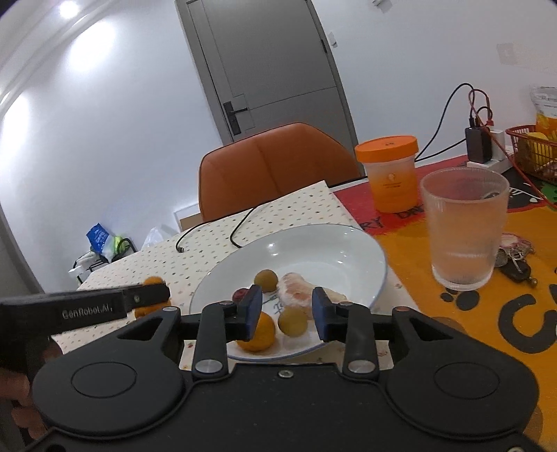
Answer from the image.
- Is the pomelo segment at [296, 294] farther from the camera than the plate at [348, 243]?
= No
- Need depth of the brownish-green round fruit at [292, 322] from the camera. I need it in centimetres.
= 21
- depth check: pixel [138, 193] vs pixel [496, 158], which is farther
= pixel [138, 193]
- How far do you reckon the plate at [348, 243] is from the pomelo segment at [296, 294] (centimetres)?
= 9
- Is the gap between the camera and pixel [225, 15] smaller than 300 centimeters?
= Yes
- Along the viewing direction, how far away is pixel [142, 339] (centimetres)?
= 7
